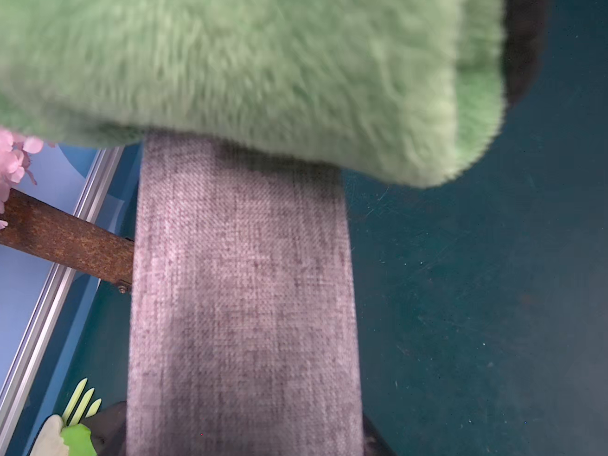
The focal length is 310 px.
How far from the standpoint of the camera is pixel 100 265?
0.996 feet

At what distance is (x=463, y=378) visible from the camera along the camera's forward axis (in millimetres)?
250

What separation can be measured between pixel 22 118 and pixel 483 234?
0.977 feet

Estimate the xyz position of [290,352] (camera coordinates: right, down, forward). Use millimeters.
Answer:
(-4, 26, 70)

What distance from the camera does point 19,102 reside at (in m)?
0.054

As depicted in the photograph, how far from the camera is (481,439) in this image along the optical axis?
9.24 inches

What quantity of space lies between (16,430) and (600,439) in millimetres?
643

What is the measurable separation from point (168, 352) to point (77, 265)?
1.004 feet

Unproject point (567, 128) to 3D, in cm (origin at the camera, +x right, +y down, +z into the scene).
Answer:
(19.4, -7.1, 28.2)

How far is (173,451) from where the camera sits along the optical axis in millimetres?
62

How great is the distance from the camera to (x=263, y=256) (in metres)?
0.071

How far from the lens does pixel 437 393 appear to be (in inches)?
9.94

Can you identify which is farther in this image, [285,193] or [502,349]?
[502,349]

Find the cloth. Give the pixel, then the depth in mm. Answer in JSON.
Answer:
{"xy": [188, 36], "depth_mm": 47}

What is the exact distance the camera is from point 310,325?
0.236 feet

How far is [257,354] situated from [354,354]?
23 mm

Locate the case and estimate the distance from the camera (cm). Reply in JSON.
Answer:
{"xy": [244, 317], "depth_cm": 6.8}

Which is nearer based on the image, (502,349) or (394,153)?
(394,153)
